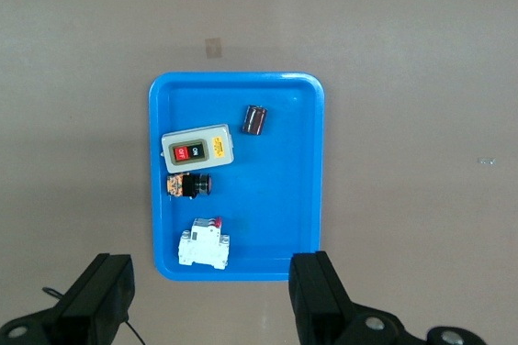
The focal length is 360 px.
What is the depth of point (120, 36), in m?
0.55
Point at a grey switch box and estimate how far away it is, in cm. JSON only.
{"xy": [197, 149], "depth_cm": 51.4}
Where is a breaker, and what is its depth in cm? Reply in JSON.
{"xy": [205, 244], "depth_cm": 55.5}
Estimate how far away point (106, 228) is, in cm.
59.3
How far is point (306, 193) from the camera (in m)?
0.57
